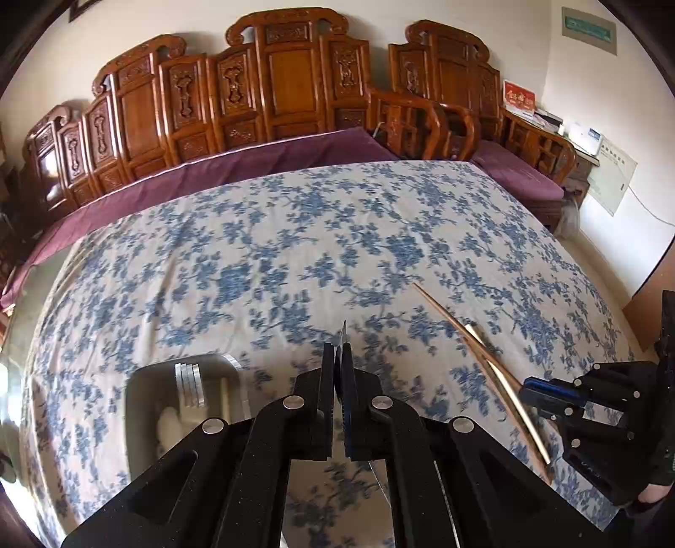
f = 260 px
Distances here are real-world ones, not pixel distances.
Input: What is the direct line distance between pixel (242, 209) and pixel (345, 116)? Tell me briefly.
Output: 852mm
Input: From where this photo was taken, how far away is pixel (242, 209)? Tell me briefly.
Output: I'd say 411mm.
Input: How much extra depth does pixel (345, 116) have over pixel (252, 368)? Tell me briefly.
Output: 727mm.
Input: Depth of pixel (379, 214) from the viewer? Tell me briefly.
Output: Close to 396mm.
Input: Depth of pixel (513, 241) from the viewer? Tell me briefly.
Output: About 367mm.
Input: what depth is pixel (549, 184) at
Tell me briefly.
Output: Looks like 765mm.
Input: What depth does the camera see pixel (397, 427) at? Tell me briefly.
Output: Estimated at 66mm.
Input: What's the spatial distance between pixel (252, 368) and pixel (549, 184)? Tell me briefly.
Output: The distance is about 1238mm.
